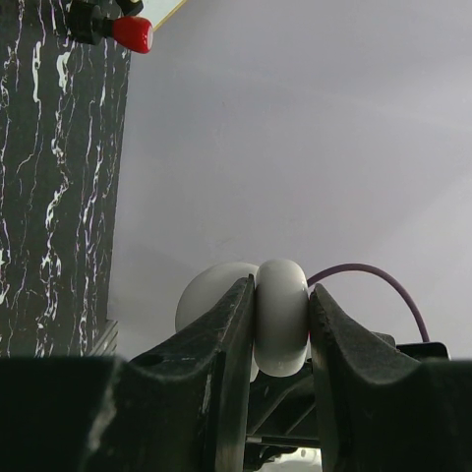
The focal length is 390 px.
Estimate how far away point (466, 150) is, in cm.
73.5
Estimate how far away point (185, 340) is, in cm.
8.7
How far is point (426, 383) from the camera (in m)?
0.033
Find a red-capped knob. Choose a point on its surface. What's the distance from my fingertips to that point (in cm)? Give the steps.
Where the fingertips would meet: pixel (281, 287), depth ≈ 14.9 cm
Red-capped knob: pixel (132, 31), depth ≈ 40.0 cm
Ahead = object depth - fingertip depth = 40.0 - 14.9 = 25.1 cm
Right of the fingertips ≈ -15.9 cm
Down from the fingertips ≈ -23.5 cm
Total distance = sqrt(ahead^2 + right^2 + down^2) = sqrt(25.1^2 + (-15.9)^2 + (-23.5)^2) = 37.9 cm
